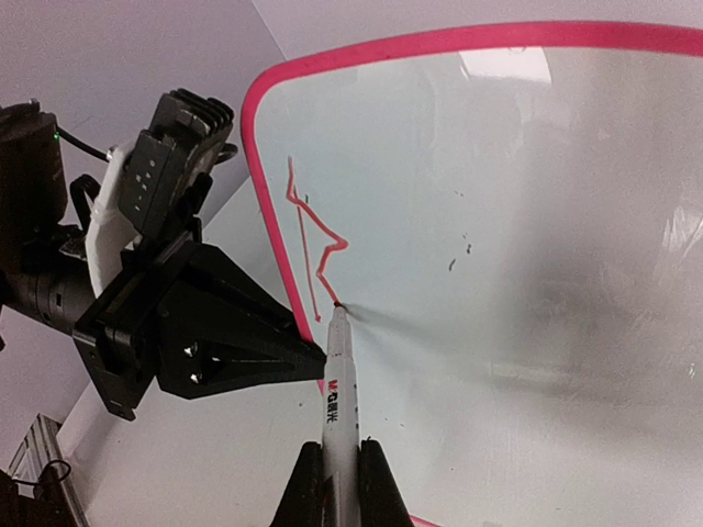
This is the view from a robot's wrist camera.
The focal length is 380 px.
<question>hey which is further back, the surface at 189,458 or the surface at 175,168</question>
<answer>surface at 189,458</answer>
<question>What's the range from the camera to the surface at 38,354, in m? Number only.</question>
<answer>0.43</answer>
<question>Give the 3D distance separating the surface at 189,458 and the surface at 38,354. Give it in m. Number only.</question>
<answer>0.32</answer>
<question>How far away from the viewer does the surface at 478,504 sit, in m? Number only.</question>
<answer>0.18</answer>
